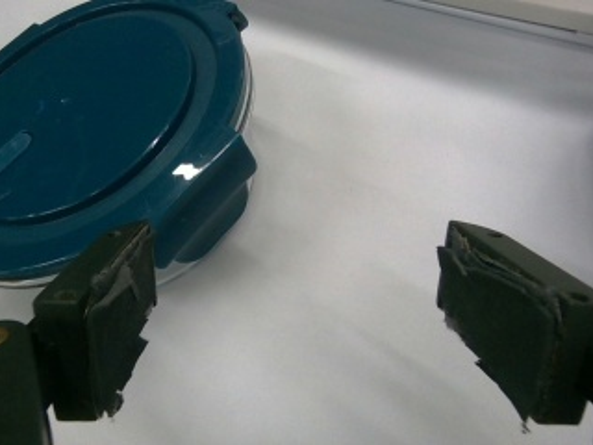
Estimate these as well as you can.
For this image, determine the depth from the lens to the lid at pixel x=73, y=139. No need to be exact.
0.14 m
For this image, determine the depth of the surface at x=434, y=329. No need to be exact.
0.16 m
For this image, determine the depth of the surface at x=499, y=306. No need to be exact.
0.08 m
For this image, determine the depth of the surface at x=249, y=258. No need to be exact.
0.19 m
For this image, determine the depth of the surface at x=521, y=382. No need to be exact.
0.07 m
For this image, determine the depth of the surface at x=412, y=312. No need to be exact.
0.16 m
